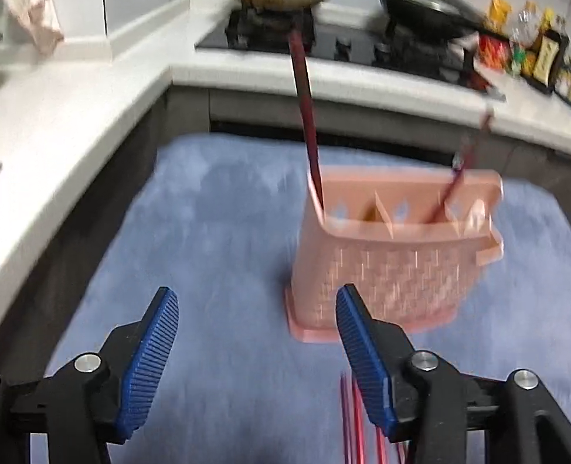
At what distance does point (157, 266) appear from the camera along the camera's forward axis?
36.7cm

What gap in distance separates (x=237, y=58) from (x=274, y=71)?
0.327 ft

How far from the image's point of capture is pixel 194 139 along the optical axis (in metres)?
0.54

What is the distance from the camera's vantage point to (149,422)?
254mm

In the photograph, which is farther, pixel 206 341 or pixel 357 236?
pixel 206 341

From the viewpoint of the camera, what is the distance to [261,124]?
731 millimetres

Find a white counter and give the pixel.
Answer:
[30,146]

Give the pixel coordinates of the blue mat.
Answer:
(207, 262)

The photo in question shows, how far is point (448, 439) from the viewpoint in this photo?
0.185ft

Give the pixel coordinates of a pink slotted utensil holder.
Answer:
[395, 255]

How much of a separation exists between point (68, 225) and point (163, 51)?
0.49 metres

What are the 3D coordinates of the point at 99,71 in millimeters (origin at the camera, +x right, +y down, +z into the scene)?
(-358, -307, 582)

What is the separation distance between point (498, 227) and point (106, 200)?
59.1cm

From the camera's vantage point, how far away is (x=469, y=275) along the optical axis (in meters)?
0.30

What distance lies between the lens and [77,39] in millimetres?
584

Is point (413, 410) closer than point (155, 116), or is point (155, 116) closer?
point (413, 410)

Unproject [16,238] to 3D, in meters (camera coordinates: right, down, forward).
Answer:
(-0.262, 0.013, 0.282)

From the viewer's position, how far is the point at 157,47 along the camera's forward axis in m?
0.71

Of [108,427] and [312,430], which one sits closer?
[108,427]

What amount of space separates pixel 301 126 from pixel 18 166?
54.7 cm
